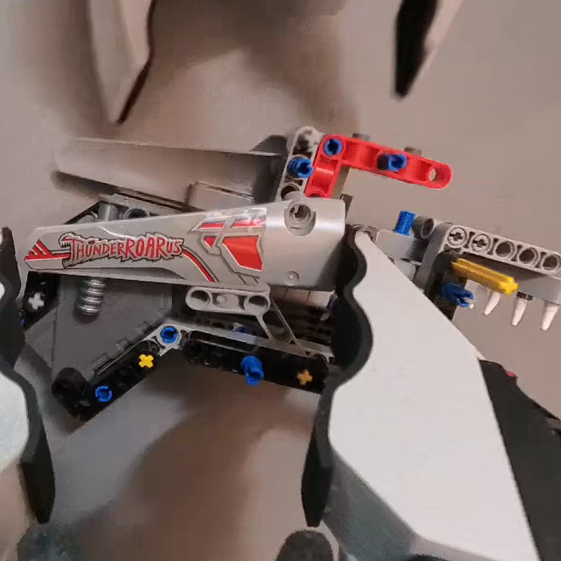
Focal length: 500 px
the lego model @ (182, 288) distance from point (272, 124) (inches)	3.4
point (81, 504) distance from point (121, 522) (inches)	0.7
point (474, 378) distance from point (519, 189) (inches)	6.9
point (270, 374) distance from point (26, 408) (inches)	3.3
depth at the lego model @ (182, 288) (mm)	144
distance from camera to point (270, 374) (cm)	14.5
